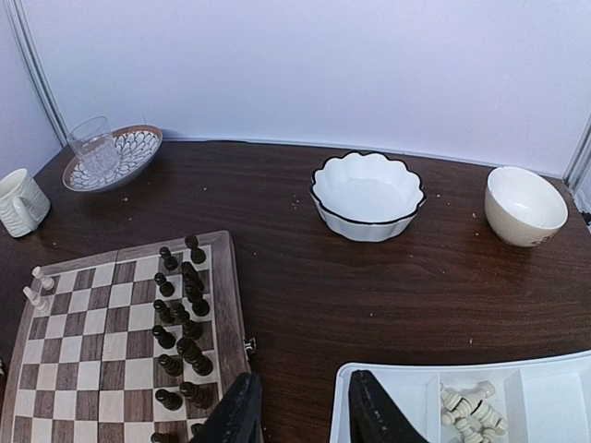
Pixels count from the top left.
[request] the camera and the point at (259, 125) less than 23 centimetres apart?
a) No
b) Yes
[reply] a
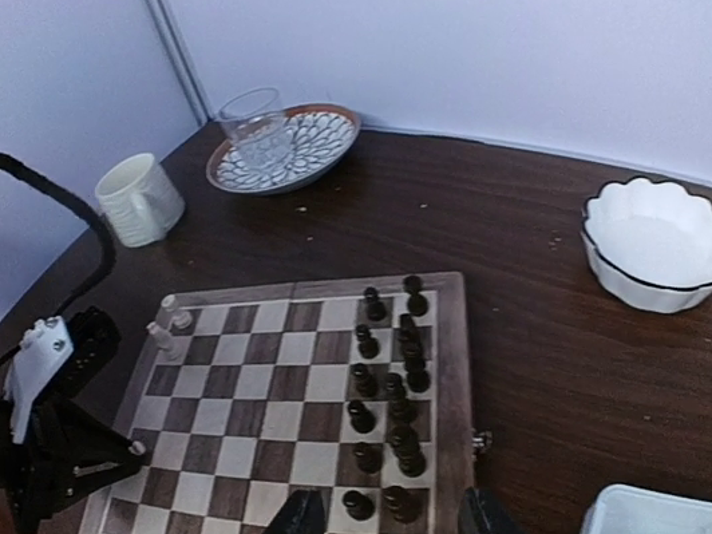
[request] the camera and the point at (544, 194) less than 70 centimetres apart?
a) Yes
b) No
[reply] a
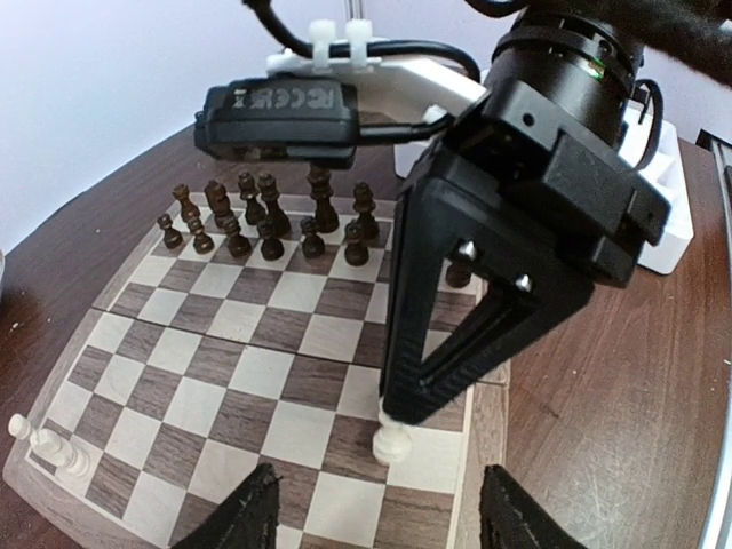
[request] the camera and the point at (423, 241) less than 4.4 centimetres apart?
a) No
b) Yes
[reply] a
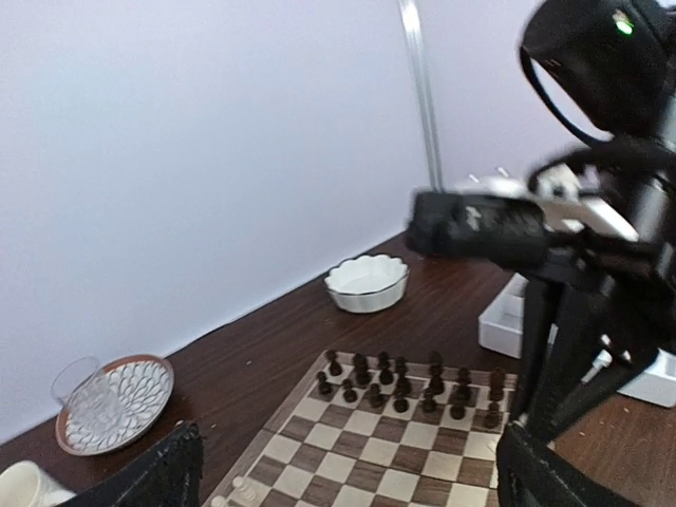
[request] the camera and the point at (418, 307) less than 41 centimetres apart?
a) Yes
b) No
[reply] b
